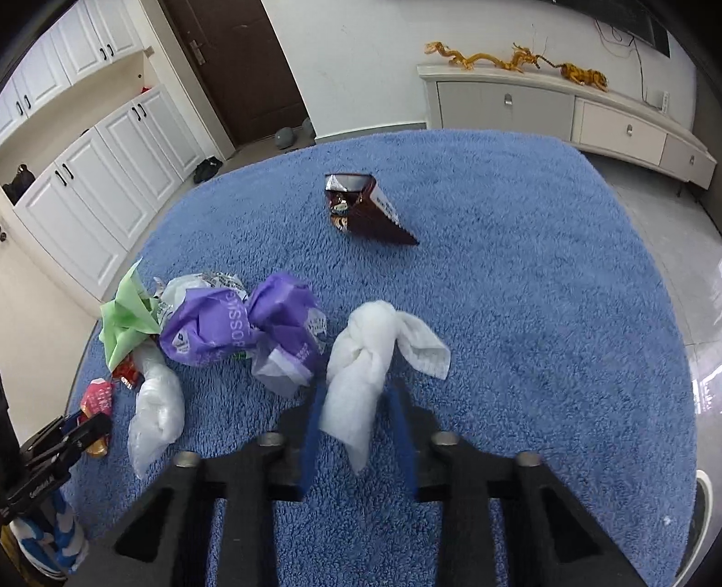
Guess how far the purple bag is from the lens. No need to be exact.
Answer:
4 in.
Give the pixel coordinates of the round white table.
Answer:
No round white table visible.
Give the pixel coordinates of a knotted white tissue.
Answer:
(361, 353)
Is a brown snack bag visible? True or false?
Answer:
True.
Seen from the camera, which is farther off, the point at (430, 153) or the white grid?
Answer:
Can't see any white grid.
